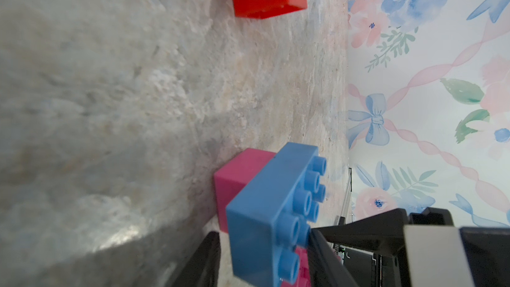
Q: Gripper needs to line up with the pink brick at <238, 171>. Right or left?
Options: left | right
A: left
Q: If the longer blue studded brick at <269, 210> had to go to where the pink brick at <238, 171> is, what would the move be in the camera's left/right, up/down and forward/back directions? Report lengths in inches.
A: 0.6 inches left, 0.3 inches up and 1.0 inches forward.
